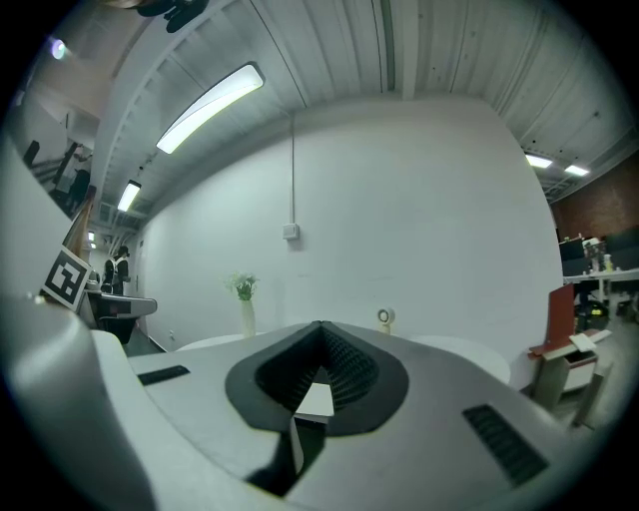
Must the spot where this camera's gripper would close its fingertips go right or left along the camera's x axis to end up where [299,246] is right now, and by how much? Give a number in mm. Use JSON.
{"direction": "left", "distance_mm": 123}

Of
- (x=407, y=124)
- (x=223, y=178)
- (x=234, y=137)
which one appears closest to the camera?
(x=407, y=124)

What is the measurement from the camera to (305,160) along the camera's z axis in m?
1.006

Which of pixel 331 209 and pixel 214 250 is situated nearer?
pixel 331 209

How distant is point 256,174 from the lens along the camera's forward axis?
114.9 centimetres

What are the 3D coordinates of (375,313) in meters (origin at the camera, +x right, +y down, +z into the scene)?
(0.280, 0.310, 0.707)

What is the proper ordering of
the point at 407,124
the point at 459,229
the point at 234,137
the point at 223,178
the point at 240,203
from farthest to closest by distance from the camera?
1. the point at 234,137
2. the point at 223,178
3. the point at 240,203
4. the point at 407,124
5. the point at 459,229

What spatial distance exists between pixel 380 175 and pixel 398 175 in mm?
108

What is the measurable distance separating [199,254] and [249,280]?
3.382 feet

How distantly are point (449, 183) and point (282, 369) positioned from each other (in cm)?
109.3

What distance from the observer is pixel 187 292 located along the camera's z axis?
1.235 meters

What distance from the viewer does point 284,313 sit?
0.860 m

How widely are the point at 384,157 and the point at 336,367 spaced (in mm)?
1082

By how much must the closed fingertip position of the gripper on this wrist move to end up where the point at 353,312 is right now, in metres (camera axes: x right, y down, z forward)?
(0.180, 0.259, 0.635)

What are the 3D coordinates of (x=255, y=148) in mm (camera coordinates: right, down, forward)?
(-644, -1031, 1243)

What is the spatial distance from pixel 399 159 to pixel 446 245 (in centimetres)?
58.5

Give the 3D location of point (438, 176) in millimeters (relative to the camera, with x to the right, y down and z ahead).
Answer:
(700, -454, 702)

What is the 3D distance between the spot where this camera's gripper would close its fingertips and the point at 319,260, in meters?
0.741

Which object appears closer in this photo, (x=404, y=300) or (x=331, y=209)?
(x=404, y=300)

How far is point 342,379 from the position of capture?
7.7cm

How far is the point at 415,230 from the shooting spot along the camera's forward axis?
70.9 centimetres

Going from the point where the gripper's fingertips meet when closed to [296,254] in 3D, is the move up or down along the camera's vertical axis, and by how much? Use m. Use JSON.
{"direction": "up", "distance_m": 0.045}

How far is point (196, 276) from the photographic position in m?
1.209

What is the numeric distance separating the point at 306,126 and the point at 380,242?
118.1cm

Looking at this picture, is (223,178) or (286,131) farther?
(223,178)

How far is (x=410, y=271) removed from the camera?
688 mm

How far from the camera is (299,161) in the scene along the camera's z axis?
1.023 meters
